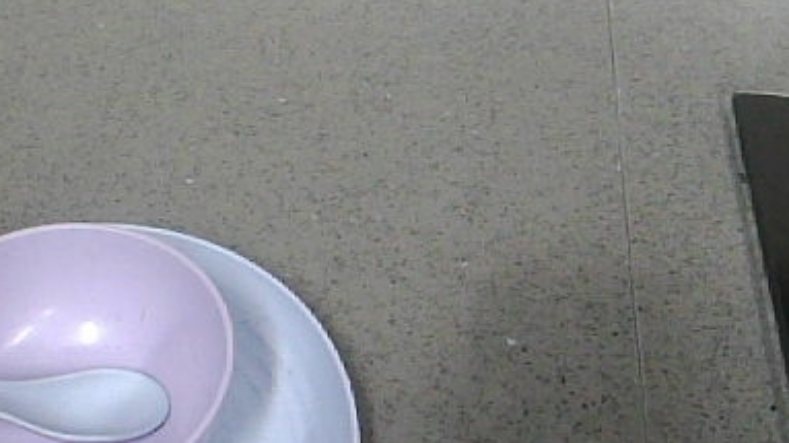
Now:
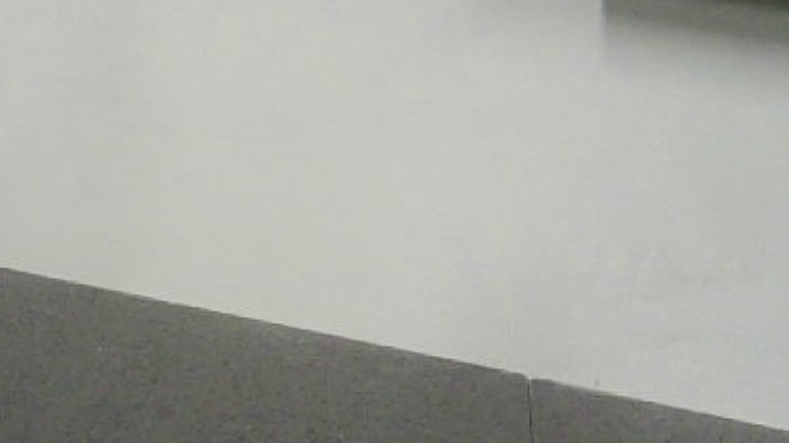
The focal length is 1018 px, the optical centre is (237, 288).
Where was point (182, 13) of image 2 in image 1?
out of view
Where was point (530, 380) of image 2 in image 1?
out of view
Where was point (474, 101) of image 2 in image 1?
out of view
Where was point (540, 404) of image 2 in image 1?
[622, 20]
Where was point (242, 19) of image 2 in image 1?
out of view
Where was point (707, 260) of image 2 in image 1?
out of view
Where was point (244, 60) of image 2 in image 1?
out of view
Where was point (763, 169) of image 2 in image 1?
out of view
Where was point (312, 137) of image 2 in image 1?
out of view
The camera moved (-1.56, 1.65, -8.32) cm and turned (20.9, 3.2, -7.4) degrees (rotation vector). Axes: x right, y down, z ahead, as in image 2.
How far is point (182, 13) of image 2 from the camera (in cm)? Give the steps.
In image 1: out of view, so can't triangulate
Depth by eye ~ 69.5 cm
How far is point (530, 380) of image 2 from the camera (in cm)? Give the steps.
In image 1: out of view, so can't triangulate
Depth by eye ~ 74.2 cm
